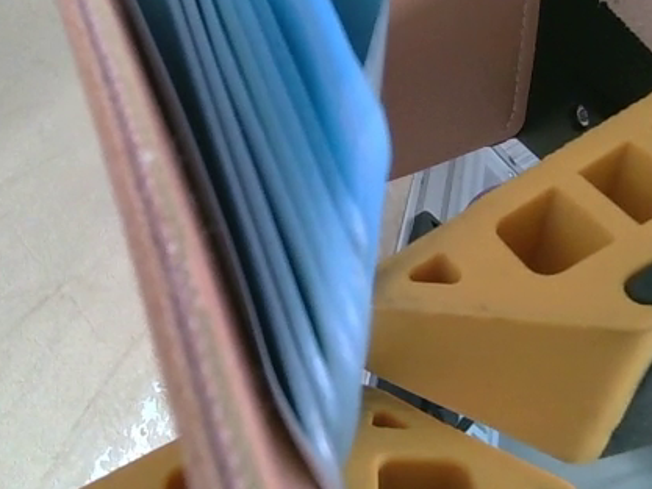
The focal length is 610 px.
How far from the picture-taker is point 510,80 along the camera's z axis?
147 millimetres

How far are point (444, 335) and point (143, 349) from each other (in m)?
0.259

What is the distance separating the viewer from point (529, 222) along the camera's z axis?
0.264ft

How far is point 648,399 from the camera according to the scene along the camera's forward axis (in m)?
0.078

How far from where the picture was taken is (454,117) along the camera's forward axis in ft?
0.490

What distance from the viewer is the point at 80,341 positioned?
0.288m

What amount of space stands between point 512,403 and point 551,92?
9.1 cm

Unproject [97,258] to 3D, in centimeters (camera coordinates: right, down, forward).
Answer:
(-11.7, 0.7, 31.1)

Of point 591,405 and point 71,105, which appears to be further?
point 71,105

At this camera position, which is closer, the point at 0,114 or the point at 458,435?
the point at 458,435

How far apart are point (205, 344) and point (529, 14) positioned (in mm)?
118

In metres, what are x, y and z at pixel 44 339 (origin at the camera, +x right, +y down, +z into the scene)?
(-0.129, 0.043, 0.277)

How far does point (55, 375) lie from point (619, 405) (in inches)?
10.10

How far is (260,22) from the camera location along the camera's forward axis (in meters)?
0.054

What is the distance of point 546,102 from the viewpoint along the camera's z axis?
14.8 centimetres

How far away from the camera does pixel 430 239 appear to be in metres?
0.080

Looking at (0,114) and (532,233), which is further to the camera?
(0,114)

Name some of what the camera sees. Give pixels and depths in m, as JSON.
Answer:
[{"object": "thin plastic credit cards", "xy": [322, 49], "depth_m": 0.054}]
